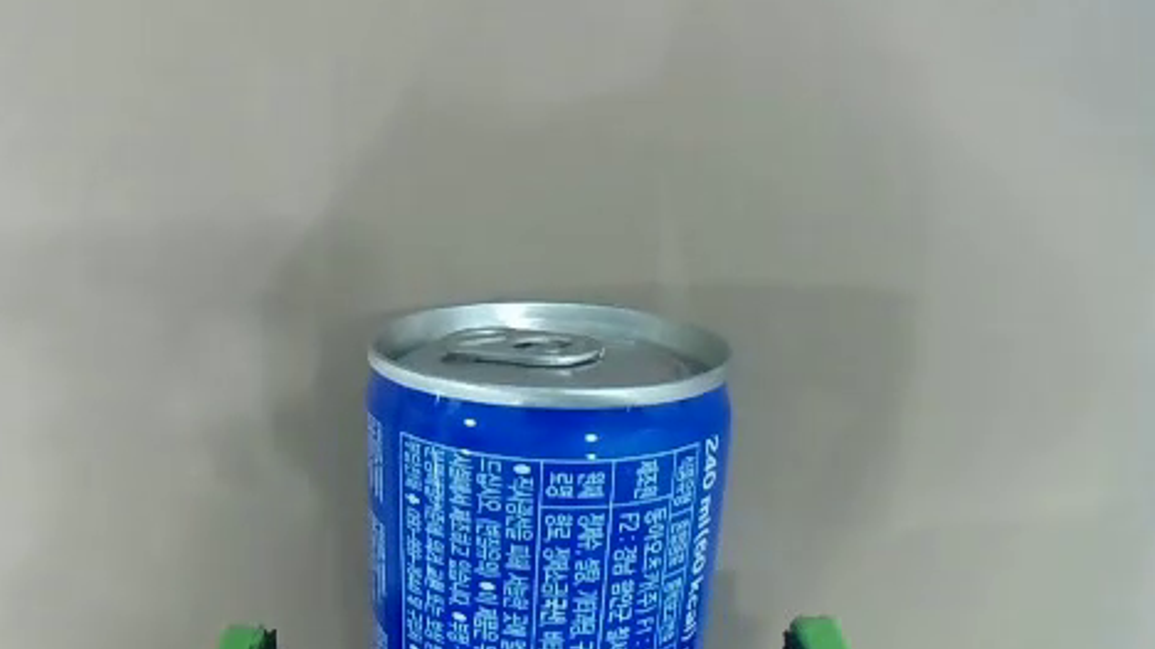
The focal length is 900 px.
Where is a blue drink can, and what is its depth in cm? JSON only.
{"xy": [546, 524], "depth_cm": 10.7}
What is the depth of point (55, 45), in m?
0.14
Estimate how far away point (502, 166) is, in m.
0.14
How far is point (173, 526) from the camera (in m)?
0.16
